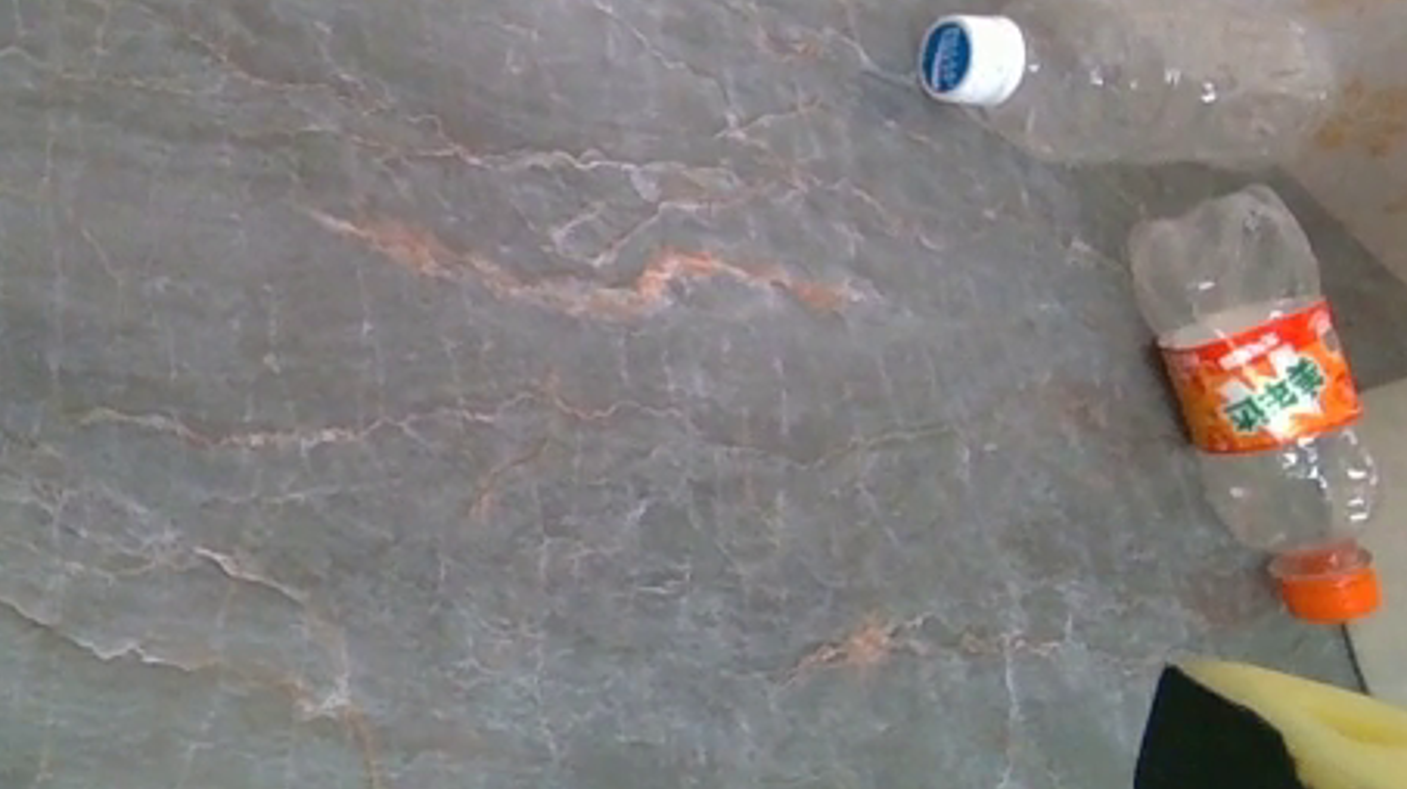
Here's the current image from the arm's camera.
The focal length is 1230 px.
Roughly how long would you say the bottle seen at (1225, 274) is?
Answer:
157mm
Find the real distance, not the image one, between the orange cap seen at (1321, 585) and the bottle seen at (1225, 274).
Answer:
120mm
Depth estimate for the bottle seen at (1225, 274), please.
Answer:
423mm
